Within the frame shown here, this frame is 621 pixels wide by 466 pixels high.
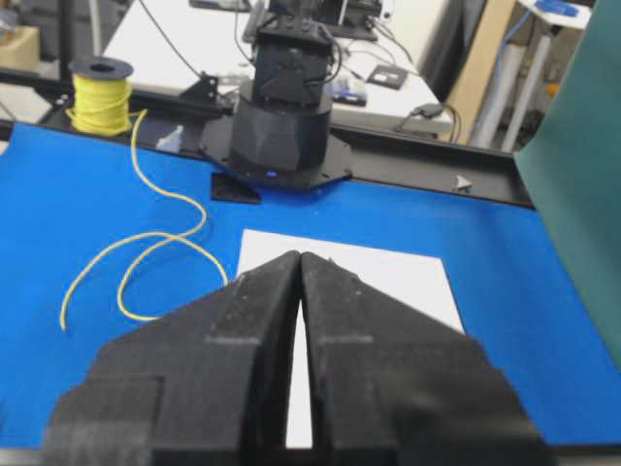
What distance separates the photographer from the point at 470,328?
0.575 meters

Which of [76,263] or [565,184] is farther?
[565,184]

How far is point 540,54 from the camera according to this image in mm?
2358

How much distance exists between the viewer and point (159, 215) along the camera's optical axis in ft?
2.130

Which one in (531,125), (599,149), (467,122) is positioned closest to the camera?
(599,149)

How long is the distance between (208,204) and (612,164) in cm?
40.3

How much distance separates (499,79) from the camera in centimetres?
243.6

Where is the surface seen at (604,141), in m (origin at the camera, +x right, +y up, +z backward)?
(0.280, 0.095, -0.594)

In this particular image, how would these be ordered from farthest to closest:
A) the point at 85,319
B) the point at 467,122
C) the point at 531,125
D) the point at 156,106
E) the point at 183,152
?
1. the point at 531,125
2. the point at 467,122
3. the point at 156,106
4. the point at 183,152
5. the point at 85,319

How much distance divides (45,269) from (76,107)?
307 mm

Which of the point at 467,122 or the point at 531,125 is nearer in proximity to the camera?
the point at 467,122

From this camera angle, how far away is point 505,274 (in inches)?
26.18

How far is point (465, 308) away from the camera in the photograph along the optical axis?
1.975 feet

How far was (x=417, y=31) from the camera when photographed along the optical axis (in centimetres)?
183.8

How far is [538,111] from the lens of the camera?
2.965m

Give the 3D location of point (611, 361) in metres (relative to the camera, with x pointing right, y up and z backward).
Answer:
(0.275, -0.108, -0.567)

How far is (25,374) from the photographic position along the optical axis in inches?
17.45

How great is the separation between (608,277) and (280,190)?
360 mm

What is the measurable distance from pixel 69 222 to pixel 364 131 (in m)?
0.455

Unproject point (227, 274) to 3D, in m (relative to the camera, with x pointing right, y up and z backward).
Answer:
(-0.073, -0.030, -0.582)

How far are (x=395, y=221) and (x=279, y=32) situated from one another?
0.247 meters

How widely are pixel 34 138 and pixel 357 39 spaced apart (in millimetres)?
919
